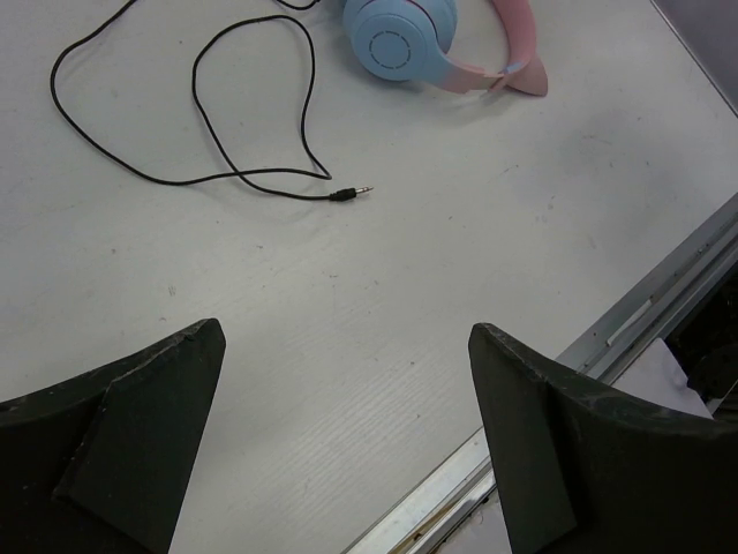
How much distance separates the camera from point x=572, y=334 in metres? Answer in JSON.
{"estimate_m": 0.386}
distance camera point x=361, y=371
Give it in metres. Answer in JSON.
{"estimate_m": 0.321}
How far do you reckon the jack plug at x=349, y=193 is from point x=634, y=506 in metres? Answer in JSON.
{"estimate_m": 0.309}
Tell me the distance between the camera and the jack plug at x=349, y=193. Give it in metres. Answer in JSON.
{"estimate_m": 0.350}
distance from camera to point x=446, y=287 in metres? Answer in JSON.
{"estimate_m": 0.360}
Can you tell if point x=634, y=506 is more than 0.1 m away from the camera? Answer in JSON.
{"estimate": false}
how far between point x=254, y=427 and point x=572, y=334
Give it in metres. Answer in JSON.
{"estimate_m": 0.272}
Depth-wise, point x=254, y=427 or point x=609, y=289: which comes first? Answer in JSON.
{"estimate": "point x=254, y=427"}
